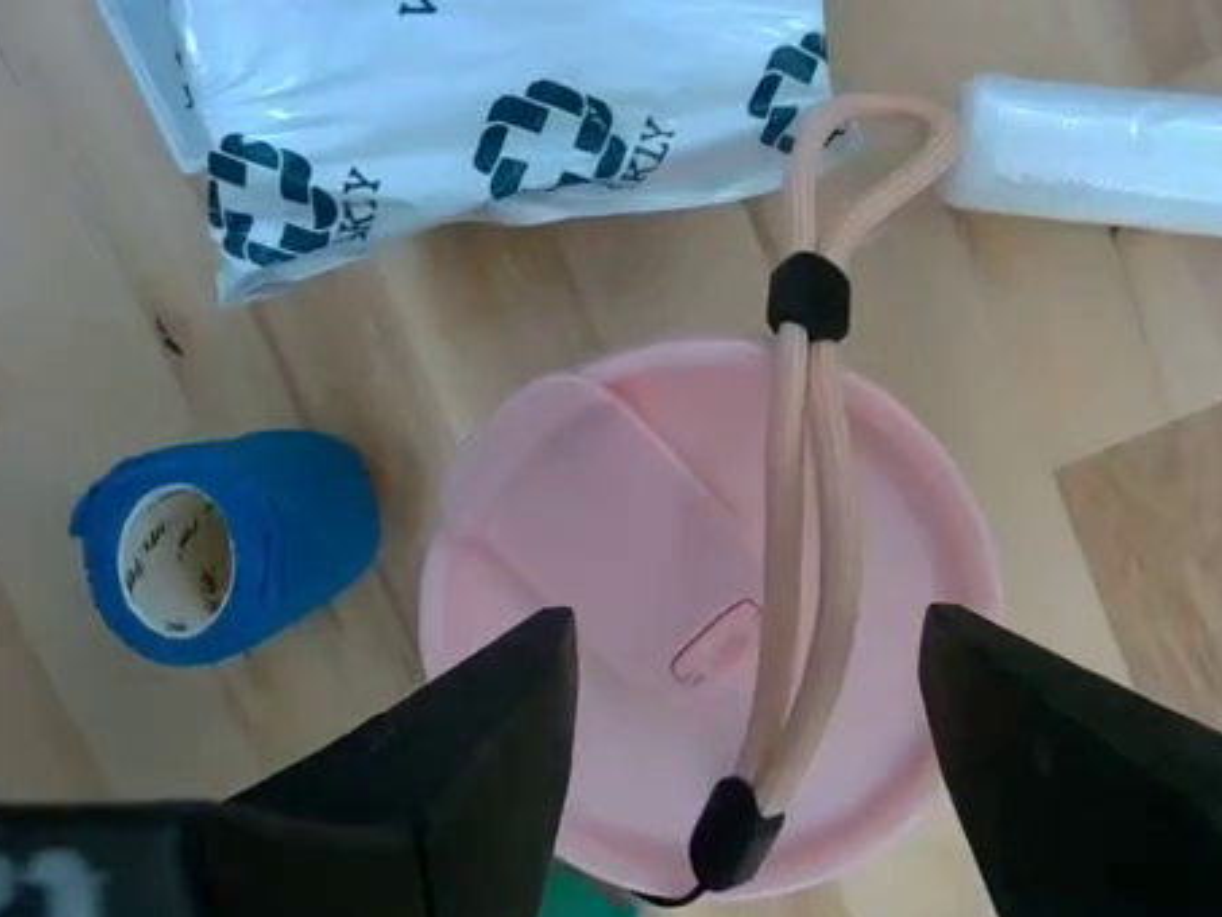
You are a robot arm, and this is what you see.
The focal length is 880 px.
**How much is the width of the blue tape roll? Round it.**
4 cm, roughly.

